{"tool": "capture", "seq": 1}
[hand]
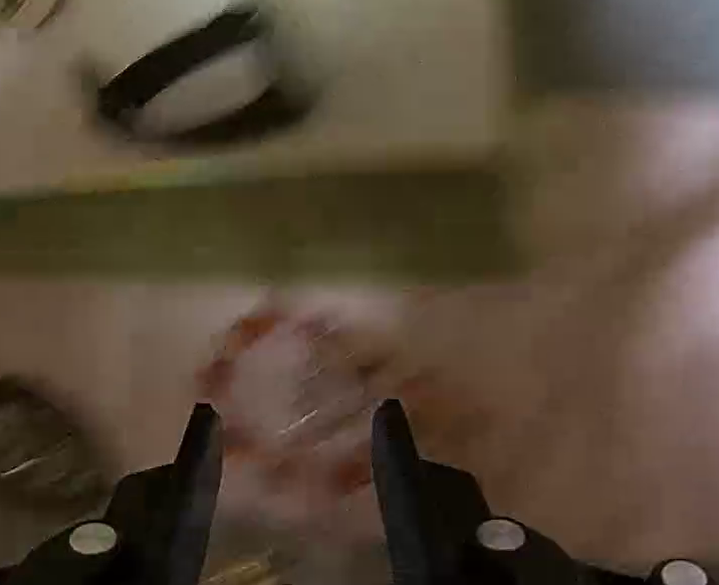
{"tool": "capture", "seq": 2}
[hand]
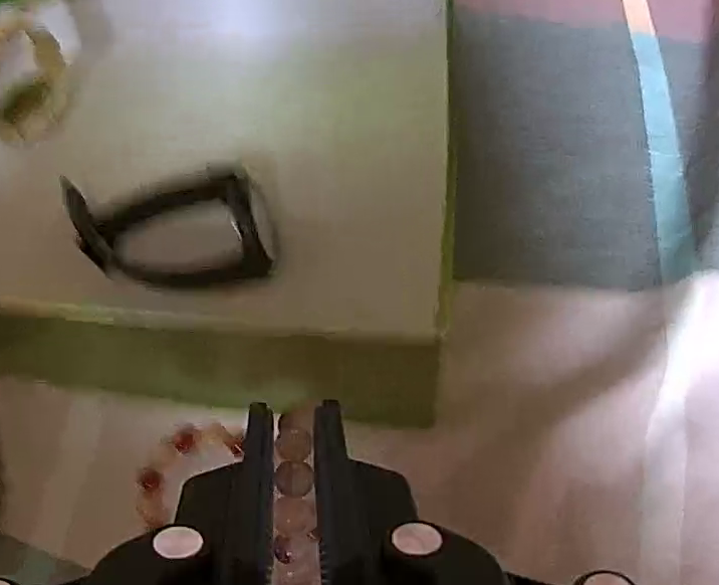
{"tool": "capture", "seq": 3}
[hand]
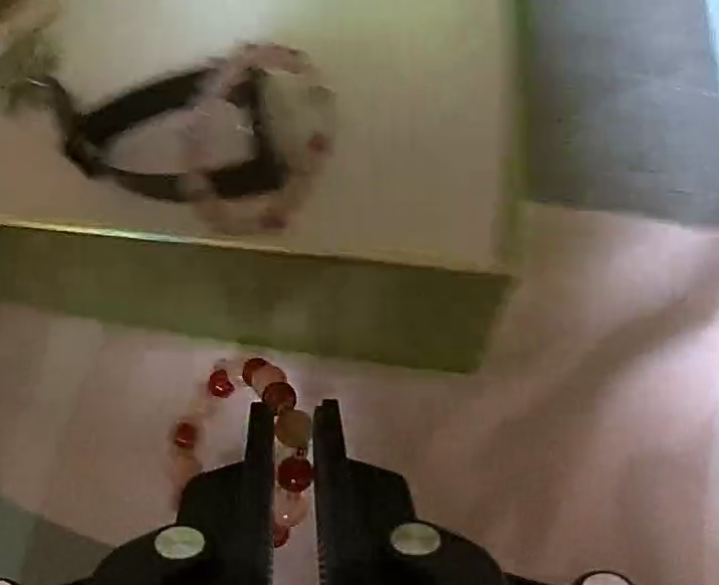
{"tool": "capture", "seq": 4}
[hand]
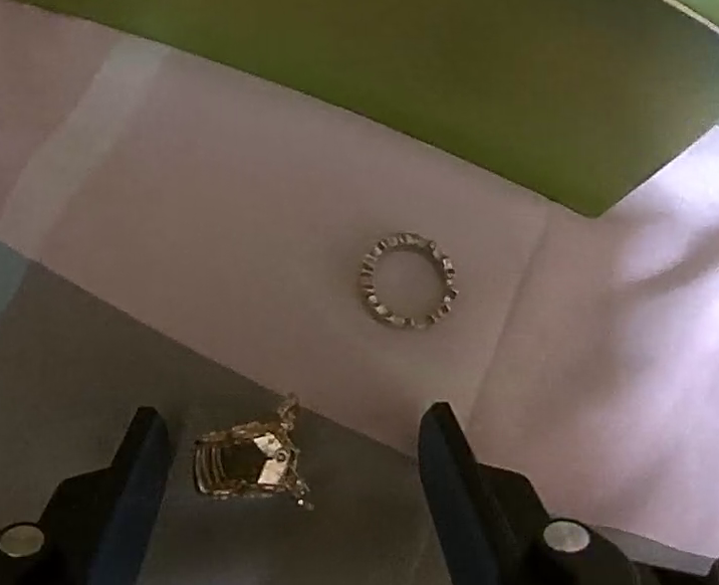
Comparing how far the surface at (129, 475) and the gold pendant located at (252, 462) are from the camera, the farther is the gold pendant located at (252, 462).
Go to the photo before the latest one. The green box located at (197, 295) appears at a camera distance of 13.8 cm.
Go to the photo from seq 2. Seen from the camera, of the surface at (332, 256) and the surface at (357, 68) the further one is the surface at (357, 68).
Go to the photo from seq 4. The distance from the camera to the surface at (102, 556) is 7.3 cm.
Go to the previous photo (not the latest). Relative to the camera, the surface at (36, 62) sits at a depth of 21.4 cm.
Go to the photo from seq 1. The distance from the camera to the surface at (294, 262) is 15.8 cm.
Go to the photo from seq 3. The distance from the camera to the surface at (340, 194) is 18.9 cm.
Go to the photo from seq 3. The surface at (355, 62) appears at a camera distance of 20.8 cm.
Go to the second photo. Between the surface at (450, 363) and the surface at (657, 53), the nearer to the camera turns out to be the surface at (450, 363).
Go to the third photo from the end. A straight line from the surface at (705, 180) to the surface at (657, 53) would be 9.0 cm long.
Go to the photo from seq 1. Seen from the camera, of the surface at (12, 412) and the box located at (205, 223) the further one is the surface at (12, 412).
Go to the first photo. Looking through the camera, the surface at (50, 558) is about 6.9 cm away.
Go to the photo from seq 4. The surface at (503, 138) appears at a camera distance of 13.5 cm.
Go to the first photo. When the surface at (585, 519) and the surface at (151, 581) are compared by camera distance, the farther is the surface at (585, 519).
